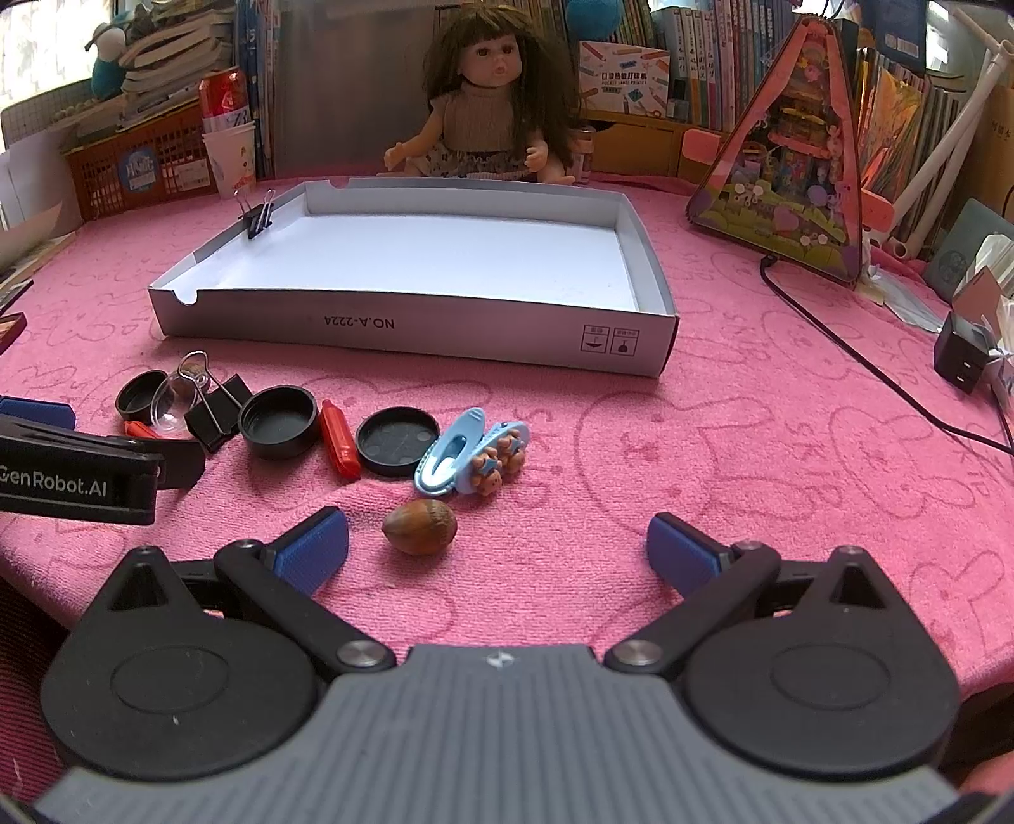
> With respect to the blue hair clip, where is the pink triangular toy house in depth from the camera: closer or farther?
farther
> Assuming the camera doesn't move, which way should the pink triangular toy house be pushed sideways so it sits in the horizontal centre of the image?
left
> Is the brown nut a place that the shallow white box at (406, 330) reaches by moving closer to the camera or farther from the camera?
closer
